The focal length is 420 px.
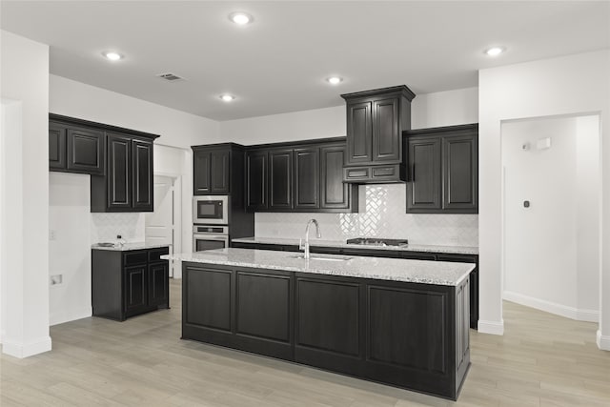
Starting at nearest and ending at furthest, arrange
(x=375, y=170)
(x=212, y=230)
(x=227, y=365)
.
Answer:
1. (x=227, y=365)
2. (x=375, y=170)
3. (x=212, y=230)

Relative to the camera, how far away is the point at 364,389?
3195 mm

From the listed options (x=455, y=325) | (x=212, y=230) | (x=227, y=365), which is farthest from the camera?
(x=212, y=230)

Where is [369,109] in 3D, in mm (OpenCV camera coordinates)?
(867, -1272, 5629)

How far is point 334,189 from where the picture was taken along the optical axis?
621 cm

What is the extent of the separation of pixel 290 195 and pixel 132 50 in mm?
3166

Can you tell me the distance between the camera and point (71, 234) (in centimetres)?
529

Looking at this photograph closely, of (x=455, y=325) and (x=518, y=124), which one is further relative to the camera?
(x=518, y=124)

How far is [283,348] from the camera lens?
372 centimetres

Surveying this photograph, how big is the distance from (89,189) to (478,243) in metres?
4.98

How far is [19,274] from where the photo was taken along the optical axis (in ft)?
12.9

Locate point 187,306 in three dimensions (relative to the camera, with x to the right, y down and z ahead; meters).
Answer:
(-1.23, 1.07, 4.35)

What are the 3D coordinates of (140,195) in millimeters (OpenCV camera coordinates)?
(-2273, -105, 5773)

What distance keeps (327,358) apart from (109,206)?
352 centimetres

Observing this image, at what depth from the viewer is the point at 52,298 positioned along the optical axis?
509 cm

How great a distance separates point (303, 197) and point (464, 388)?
3.80 m

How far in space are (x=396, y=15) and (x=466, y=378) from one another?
3.06 m

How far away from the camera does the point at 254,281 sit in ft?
12.7

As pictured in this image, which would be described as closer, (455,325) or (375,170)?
(455,325)

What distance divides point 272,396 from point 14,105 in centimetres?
351

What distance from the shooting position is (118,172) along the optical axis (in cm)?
546

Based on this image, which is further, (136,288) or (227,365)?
(136,288)

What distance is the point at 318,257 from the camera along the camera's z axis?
4.23 meters
